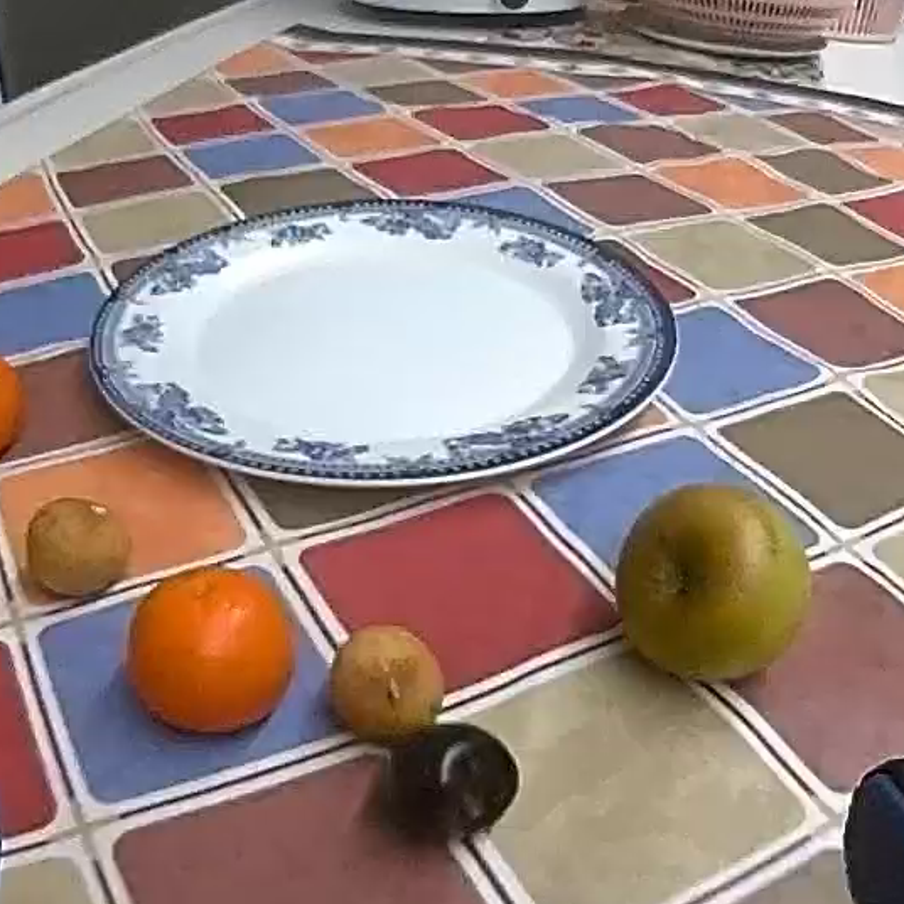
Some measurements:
Not the length, the width: how wide is the green pear at (710, 577) in centimetres? Reply in plain English. Answer: Approximately 4.8 centimetres.
What distance is the small brown fruit at (383, 677) from the camera at in centimetres? Reply in plain English. Answer: Depth: 22.9 centimetres.
I'd like to know which is nearer the camera: the green pear at (710, 577) or the blue-rimmed white plate. Reply in plain English. Answer: Pretty sure it's the green pear.
How much distance lies between the small brown fruit at (383, 677) and the blue-rimmed white plate at (355, 341), point to point in centimetres? Reply in plain English. Answer: ~19.0 centimetres
I need the width of the small brown fruit at (383, 677). Report lengths in centimetres. Reply in plain English. Answer: Maybe 2.6 centimetres.
